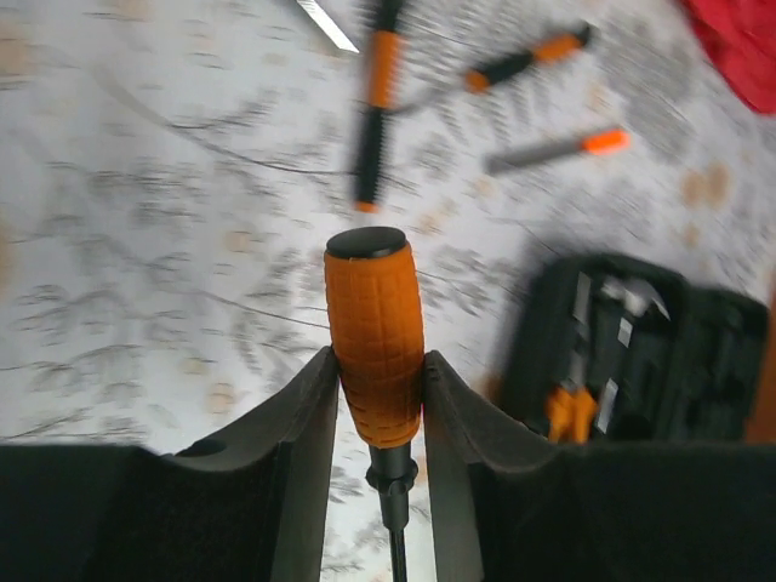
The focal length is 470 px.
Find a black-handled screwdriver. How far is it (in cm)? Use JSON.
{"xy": [483, 75], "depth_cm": 23.5}
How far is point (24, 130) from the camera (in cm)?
15.3
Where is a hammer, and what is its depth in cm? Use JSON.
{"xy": [634, 296], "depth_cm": 30.8}
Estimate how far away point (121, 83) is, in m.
0.164
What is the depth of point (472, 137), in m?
0.250
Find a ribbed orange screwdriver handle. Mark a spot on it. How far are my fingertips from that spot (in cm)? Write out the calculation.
Where the fingertips would meet: pixel (379, 356), depth ≈ 14.9 cm
Ribbed orange screwdriver handle: pixel (376, 318), depth ≈ 12.1 cm
Forward = object depth − fingertip depth = 12.1 − 14.9 = -2.8 cm
Right of the fingertips ≈ 0.0 cm
Down from the fingertips ≈ -1.3 cm
Total distance = √(forward² + right² + down²) = √((-2.8)² + 0.0² + (-1.3)²) = 3.1 cm
